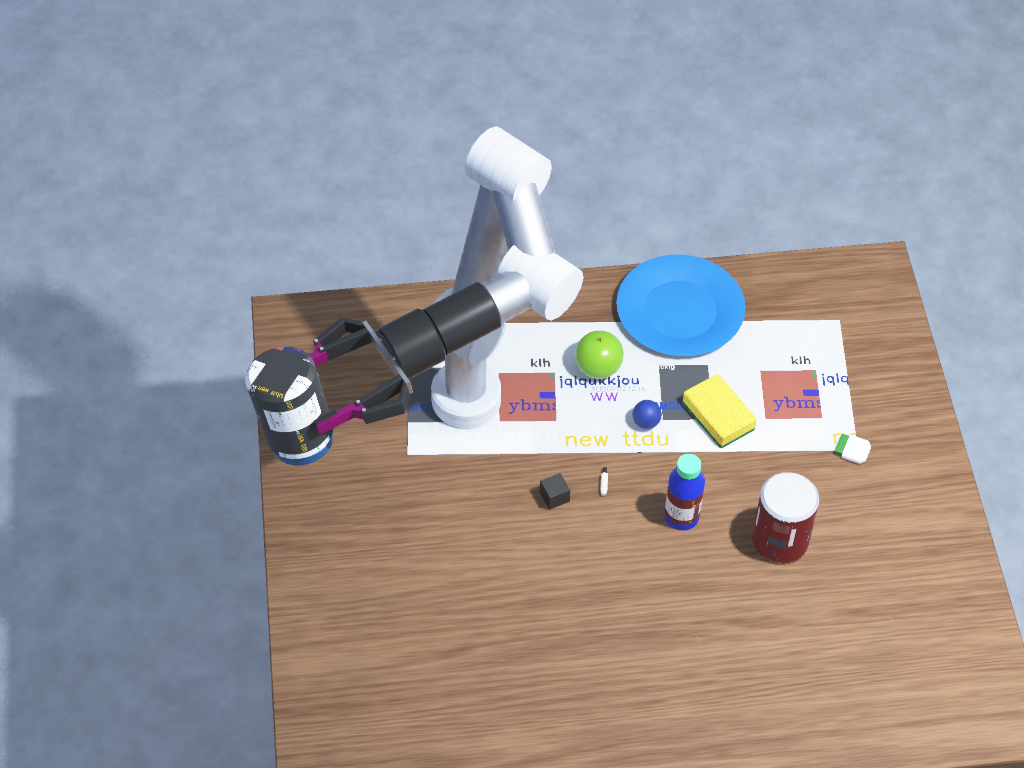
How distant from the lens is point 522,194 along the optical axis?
2.439m

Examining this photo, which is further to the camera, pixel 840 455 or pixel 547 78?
pixel 547 78

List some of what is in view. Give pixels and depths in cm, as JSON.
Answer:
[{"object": "ball", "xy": [647, 414], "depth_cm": 270.7}, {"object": "sponge", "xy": [719, 411], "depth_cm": 272.0}]

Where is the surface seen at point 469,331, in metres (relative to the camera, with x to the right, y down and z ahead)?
(-0.050, -0.062, 2.407)

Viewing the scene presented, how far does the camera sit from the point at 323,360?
242.3 centimetres

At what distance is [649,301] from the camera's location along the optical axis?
285.9 cm

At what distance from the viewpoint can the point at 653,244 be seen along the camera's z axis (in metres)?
3.718

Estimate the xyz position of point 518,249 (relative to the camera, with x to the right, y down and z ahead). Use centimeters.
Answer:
(0.8, -16.2, 243.7)

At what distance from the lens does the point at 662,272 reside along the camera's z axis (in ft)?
9.455

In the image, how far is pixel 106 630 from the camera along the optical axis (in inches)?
127.69

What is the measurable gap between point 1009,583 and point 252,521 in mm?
1248

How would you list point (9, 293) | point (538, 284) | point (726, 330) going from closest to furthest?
point (538, 284)
point (726, 330)
point (9, 293)

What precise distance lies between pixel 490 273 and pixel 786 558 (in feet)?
1.735

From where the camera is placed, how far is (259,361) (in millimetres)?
2340

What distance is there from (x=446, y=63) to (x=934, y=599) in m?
1.789

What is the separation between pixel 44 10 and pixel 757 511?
2.137 m

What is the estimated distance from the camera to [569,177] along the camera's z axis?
3.811 meters

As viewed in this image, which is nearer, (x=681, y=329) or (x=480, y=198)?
(x=480, y=198)
